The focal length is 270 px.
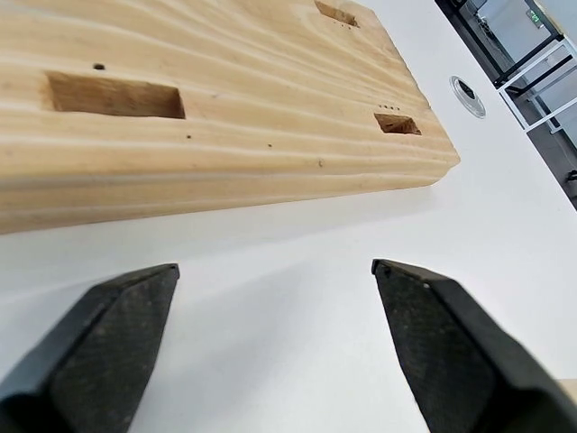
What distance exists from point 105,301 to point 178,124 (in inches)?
2.26

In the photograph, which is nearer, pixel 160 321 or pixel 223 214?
pixel 160 321

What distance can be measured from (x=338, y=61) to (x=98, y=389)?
7.26 inches

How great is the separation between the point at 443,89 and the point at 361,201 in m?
0.217

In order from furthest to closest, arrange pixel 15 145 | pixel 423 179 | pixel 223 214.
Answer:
pixel 423 179
pixel 223 214
pixel 15 145

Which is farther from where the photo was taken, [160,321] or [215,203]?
[215,203]

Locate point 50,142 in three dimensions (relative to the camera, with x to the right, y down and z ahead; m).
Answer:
(-0.059, -0.025, 0.069)

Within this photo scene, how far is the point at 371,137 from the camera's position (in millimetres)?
146

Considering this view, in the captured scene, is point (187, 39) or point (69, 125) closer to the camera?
point (69, 125)

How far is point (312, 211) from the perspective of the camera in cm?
14.9

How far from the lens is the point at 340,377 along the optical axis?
11.7 centimetres

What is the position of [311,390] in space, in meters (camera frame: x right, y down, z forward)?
(0.011, 0.060, 0.110)

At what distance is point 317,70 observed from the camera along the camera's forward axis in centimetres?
14.4

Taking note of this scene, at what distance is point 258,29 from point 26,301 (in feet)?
0.480

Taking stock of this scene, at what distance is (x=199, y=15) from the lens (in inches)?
4.48

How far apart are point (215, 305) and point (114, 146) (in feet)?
0.209

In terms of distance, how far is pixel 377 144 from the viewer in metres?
0.146

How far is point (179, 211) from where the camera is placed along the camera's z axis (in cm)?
11.2

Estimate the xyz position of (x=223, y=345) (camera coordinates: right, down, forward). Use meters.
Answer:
(-0.023, 0.040, 0.103)

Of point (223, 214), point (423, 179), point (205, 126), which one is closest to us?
point (205, 126)

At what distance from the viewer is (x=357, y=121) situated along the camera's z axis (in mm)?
144

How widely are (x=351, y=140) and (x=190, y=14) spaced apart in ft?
0.282

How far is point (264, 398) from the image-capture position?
0.102 meters
